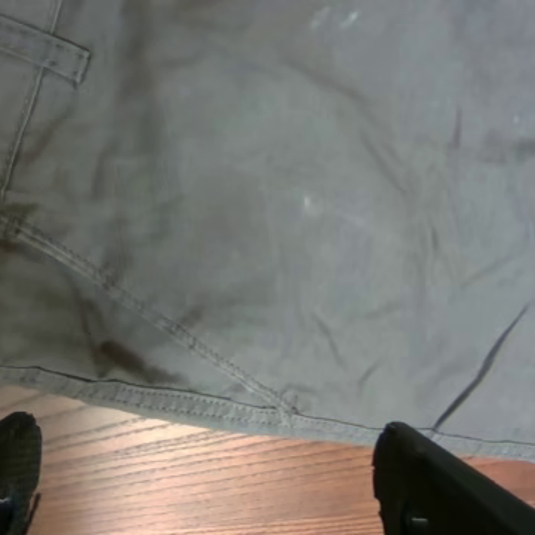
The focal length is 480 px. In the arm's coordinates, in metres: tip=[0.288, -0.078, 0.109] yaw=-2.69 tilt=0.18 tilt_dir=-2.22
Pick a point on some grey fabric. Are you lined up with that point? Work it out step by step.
Grey fabric: pixel (314, 229)
Where the gripper would land: (164, 245)
Offset right in the image ≈ 0.066 m
Offset up in the image ≈ 0.005 m
Image right, in the arm's axes = (cos(yaw), sin(yaw)) = (cos(-2.69), sin(-2.69)) = (-0.900, -0.436)
Image up, in the arm's axes = (-sin(yaw), cos(yaw)) = (0.436, -0.900)
Move = offset right × image right + offset up × image up = 0.066 × (-0.900, -0.436) + 0.005 × (0.436, -0.900) = (-0.057, -0.033) m
Goal = tip + move = (0.288, -0.078) + (-0.057, -0.033) = (0.231, -0.111) m
Length of the move = √((-0.057)² + (-0.033)²) = 0.066 m
Lined up (within 0.02 m)? 0.066 ≥ 0.02, so no
